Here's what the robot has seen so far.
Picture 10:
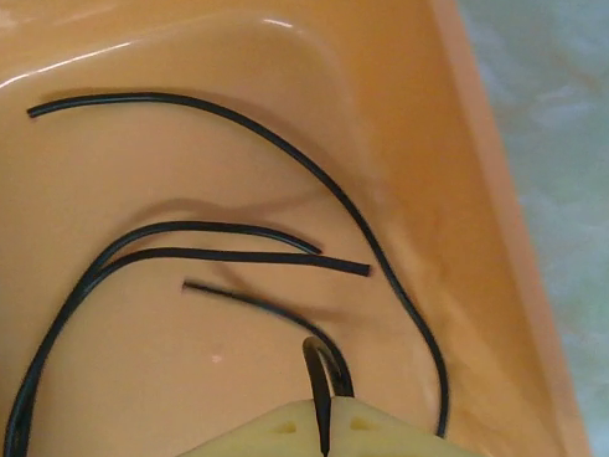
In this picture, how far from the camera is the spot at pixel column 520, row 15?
Around 173 mm.
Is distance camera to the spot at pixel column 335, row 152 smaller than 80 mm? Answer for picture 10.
No.
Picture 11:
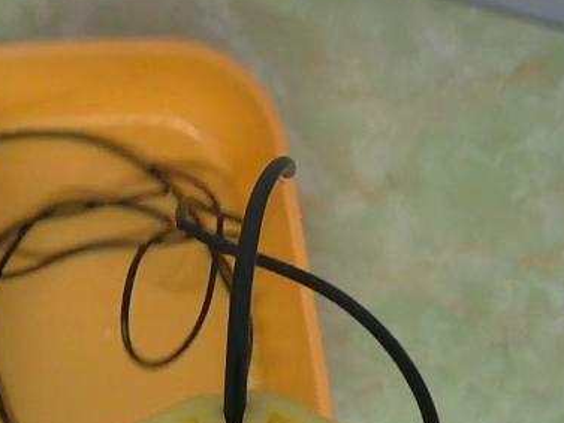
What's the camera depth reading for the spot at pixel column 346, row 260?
Around 334 mm.
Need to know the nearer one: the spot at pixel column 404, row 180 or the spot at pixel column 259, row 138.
The spot at pixel column 259, row 138.
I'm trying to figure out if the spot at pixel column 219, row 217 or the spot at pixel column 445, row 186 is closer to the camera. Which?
The spot at pixel column 219, row 217.
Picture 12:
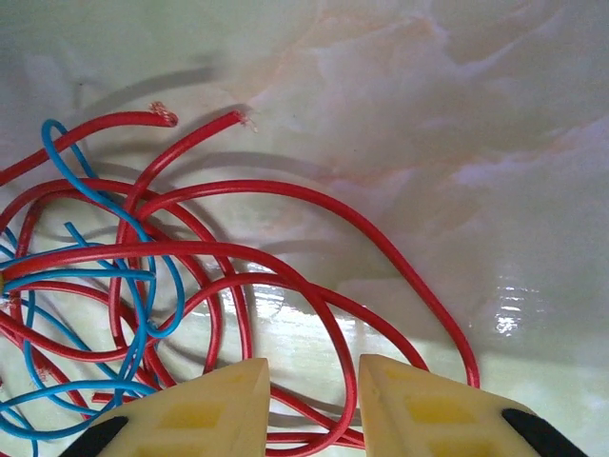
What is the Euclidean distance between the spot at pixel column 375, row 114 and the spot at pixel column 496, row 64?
Around 28 mm.
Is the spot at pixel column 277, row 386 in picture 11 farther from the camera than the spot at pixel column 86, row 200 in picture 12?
Yes.
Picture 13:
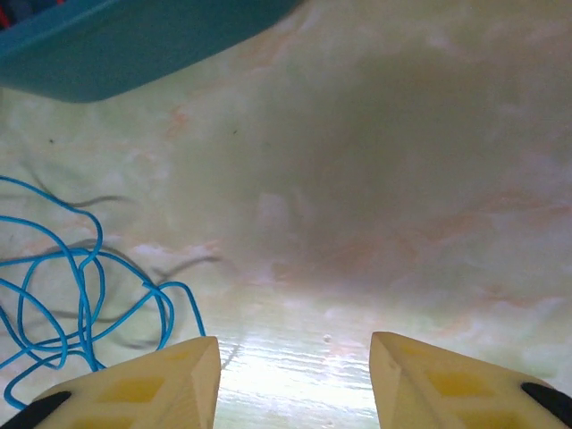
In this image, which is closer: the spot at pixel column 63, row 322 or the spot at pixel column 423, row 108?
The spot at pixel column 423, row 108.
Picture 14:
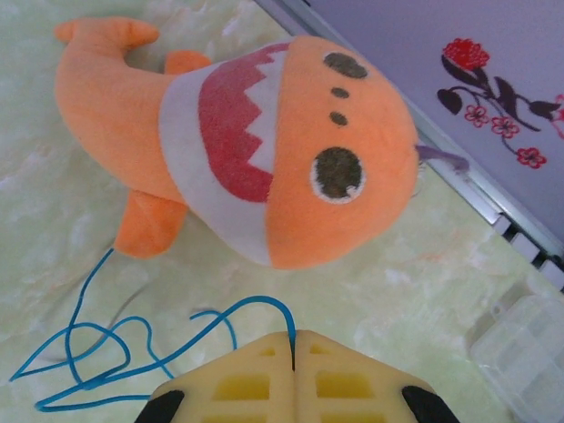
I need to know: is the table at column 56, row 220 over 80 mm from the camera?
Yes.
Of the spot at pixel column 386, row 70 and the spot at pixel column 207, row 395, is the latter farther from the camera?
No.
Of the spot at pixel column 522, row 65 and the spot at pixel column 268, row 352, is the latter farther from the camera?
No.
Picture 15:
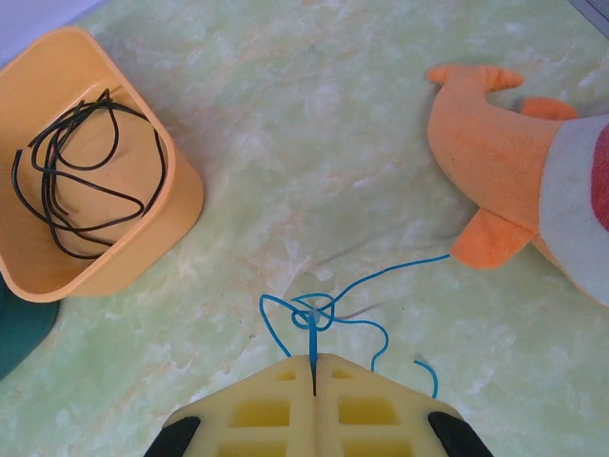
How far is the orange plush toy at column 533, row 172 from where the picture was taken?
Around 192 mm.
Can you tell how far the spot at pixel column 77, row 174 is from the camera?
Around 368 mm.
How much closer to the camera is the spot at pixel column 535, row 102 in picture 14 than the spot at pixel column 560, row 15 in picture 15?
51 mm.
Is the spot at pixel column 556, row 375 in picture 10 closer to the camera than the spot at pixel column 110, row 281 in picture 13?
Yes.
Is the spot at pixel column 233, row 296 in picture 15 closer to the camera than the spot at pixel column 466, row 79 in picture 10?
No.
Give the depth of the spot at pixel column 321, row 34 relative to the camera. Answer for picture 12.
Around 86 mm.
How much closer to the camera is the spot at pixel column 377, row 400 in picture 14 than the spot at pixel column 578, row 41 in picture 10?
113 mm.
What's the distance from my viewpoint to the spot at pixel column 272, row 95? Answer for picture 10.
Around 164 mm.
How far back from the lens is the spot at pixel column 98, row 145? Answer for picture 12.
Around 111 mm.
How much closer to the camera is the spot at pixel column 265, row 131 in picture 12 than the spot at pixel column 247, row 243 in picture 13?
47 mm.
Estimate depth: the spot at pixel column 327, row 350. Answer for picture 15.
Around 262 mm.
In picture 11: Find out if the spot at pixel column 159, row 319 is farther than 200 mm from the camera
Yes.
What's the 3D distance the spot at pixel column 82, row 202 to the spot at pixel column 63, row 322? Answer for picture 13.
Around 59 mm.
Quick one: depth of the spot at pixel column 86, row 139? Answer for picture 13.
Around 158 mm.
